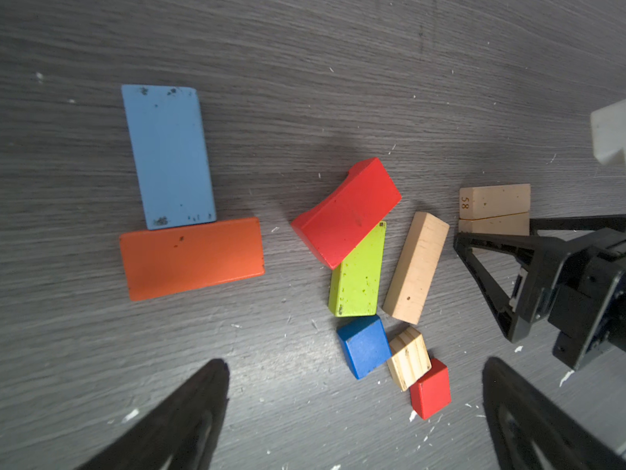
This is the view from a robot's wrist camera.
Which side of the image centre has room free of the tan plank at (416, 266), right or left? left
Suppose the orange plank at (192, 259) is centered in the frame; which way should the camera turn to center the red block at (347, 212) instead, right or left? right
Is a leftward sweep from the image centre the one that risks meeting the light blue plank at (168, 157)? yes
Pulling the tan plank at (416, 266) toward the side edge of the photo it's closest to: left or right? right
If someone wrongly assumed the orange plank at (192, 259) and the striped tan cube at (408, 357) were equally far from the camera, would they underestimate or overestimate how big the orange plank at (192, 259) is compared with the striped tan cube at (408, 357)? overestimate
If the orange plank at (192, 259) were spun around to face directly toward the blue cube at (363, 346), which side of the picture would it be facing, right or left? right
